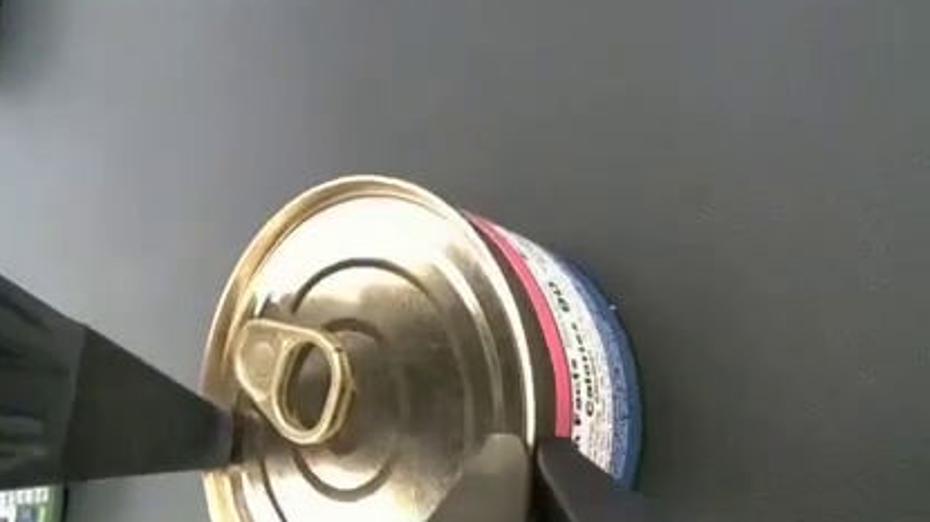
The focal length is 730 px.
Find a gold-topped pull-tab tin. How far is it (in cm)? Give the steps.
Position in the image: (276, 341)
Endpoints: (280, 431), (302, 328)
Apparent size = √((302 - 280)² + (431 - 328)²) = 105 px
True size ≈ 1.9 cm
Distance = focal length · true size / apparent size = 730 · 1.9 / 105 = 13.2 cm
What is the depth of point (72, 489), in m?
0.282
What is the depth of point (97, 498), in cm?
26.8
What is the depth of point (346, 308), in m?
0.128
